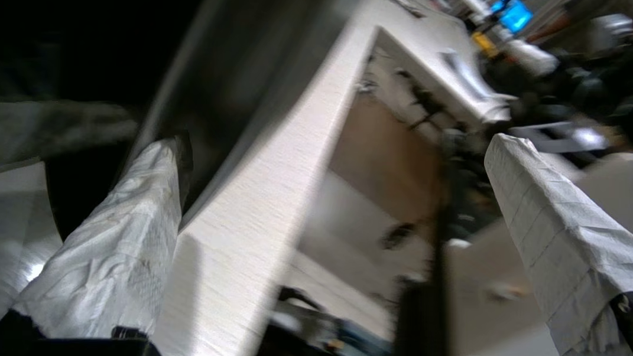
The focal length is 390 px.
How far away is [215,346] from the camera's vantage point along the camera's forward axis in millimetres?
231

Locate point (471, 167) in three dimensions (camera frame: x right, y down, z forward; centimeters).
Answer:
(23.0, -1.6, 58.3)

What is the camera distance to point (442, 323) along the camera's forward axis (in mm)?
453

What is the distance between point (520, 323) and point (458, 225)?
0.160 metres

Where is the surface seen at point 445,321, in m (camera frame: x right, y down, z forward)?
(0.148, 0.165, 0.451)

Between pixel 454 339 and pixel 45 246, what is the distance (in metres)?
0.397

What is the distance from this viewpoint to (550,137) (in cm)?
53.5

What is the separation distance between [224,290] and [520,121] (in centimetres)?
49.2

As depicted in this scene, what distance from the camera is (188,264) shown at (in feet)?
0.821

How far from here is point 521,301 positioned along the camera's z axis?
0.383 metres

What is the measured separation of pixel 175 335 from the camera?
22.1 cm

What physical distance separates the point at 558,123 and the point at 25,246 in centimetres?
59.1

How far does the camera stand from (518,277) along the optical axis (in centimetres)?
39.8

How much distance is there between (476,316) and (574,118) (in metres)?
0.305

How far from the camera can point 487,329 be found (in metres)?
0.401

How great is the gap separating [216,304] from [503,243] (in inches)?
13.15

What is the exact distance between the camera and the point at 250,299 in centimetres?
26.2

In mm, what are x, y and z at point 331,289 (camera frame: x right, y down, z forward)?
(52, 393, 1378)
